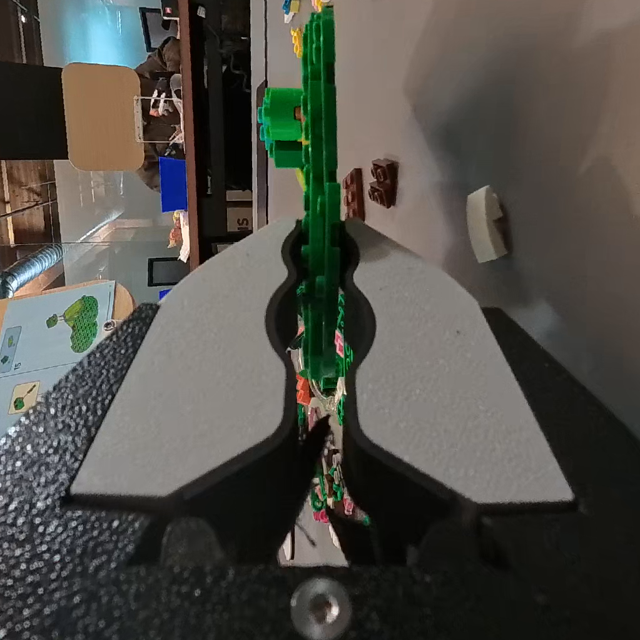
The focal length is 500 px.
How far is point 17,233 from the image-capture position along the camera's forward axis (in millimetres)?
3838

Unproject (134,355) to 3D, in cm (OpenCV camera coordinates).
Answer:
(-3.1, 0.5, 8.5)

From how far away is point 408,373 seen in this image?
0.273ft

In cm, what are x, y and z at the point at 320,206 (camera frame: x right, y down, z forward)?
(0.0, -2.6, 10.9)

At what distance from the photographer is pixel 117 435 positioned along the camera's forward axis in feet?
0.240

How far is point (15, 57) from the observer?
3.320 m

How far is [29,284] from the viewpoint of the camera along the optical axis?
409.6cm

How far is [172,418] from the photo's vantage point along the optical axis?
0.248 feet

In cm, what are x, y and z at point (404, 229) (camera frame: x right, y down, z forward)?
(2.9, -3.3, 17.5)

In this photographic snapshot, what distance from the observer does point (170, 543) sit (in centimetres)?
6.2

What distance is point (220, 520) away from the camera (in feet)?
0.237

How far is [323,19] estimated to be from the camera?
109 mm
